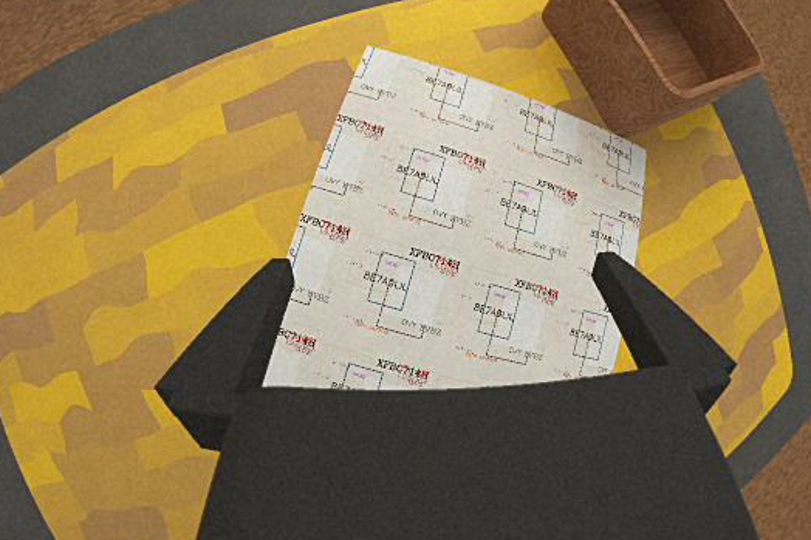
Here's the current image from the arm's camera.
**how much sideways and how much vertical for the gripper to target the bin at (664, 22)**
Go 8.8 in to the right and 3.4 in up.

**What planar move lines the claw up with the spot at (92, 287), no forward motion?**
Translate 8.3 in to the left and 2.4 in down.

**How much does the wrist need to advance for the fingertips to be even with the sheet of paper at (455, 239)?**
That'd be 3.7 in.

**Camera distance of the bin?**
11.0 in.

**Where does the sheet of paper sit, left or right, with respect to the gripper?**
I'd say right.

